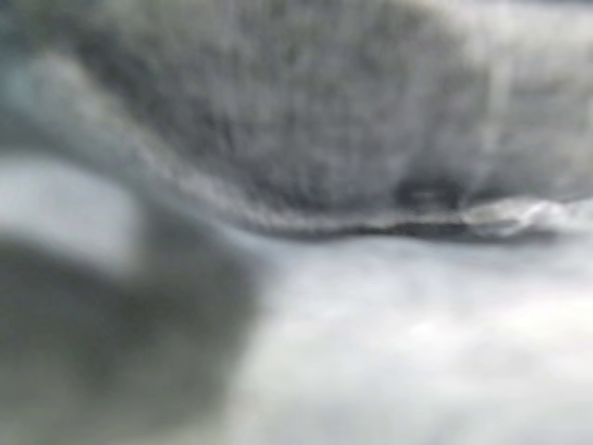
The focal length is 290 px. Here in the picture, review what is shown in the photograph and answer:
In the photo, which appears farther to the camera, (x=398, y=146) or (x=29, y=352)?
(x=398, y=146)

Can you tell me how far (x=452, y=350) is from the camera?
68 mm

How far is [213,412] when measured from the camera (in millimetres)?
57

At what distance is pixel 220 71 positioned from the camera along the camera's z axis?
83 millimetres

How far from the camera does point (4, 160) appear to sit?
0.06 metres

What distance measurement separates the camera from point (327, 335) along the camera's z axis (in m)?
0.07

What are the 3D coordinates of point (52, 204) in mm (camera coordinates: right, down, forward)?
(-53, -7, 61)

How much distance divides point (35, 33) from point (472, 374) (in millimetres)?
124

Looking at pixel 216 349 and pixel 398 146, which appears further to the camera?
pixel 398 146

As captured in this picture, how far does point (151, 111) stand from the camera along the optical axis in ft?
0.28

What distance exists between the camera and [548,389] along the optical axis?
60mm

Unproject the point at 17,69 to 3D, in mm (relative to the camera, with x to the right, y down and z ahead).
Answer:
(-64, -38, 64)

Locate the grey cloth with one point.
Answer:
(371, 352)

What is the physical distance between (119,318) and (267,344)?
1.26 inches

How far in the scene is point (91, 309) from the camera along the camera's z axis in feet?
0.19

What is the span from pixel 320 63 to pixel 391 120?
0.093 feet

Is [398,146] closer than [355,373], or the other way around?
[355,373]

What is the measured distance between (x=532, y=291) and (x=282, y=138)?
8.4 cm
